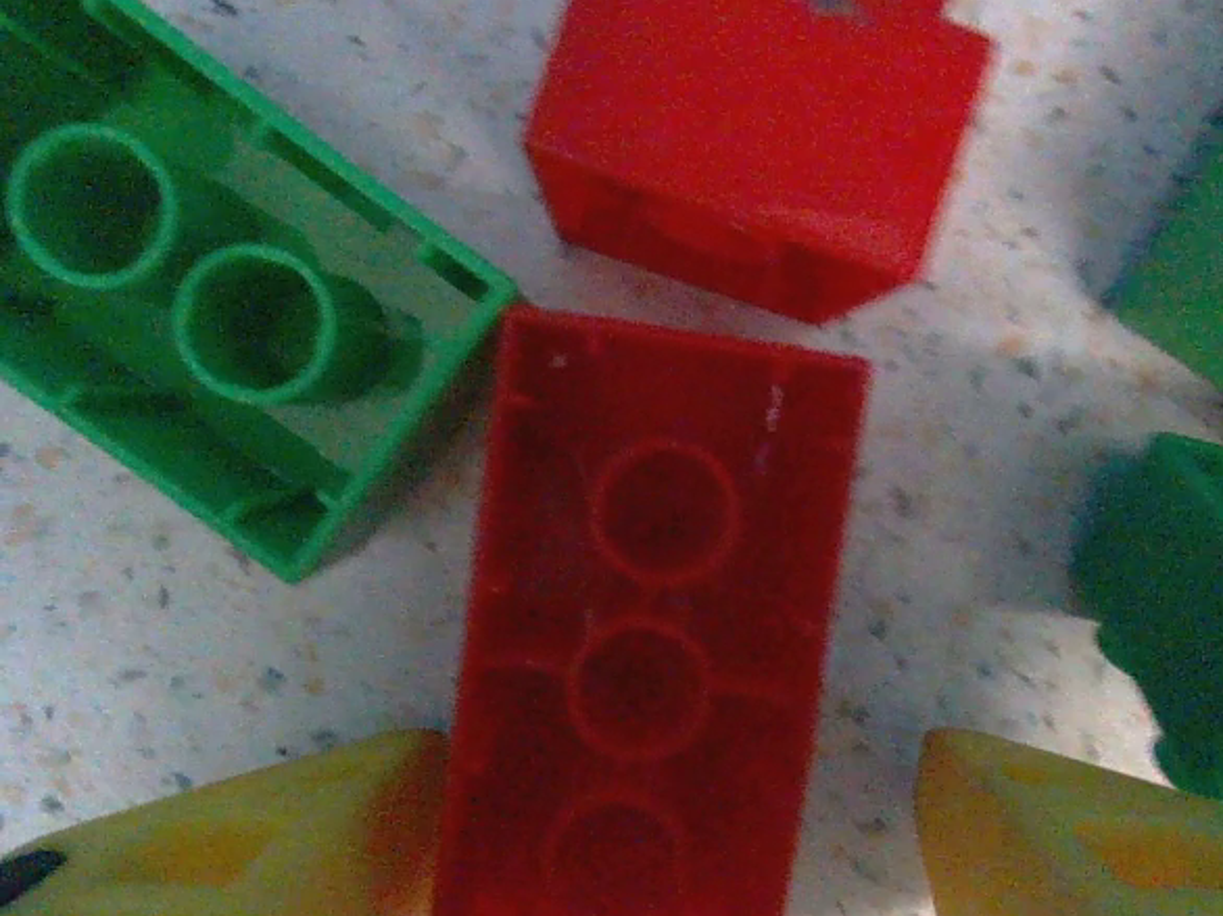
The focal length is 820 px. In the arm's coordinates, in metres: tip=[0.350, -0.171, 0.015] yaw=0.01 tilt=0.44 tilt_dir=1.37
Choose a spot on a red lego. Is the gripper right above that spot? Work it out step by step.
Red lego: at (664, 497)
Spot straight below the gripper: (678, 772)
Gap right in the image ≈ -0.003 m
Gap up in the image ≈ 0.033 m
Image right, in the arm's axes = (cos(yaw), sin(yaw)) = (cos(0.01), sin(0.01)) = (1.000, 0.010)
Image up, in the arm's axes = (-sin(yaw), cos(yaw)) = (-0.010, 1.000)
Move = gap right * image right + gap up * image up = -0.003 * (1.000, 0.010) + 0.033 * (-0.010, 1.000) = (-0.003, 0.033) m
Goal = tip + move = (0.350, -0.171) + (-0.003, 0.033) = (0.347, -0.138) m
Length of the move = sqrt((-0.003)^2 + 0.033^2) = 0.033 m
Lined up (within 0.02 m)? 0.033 >= 0.02, so no
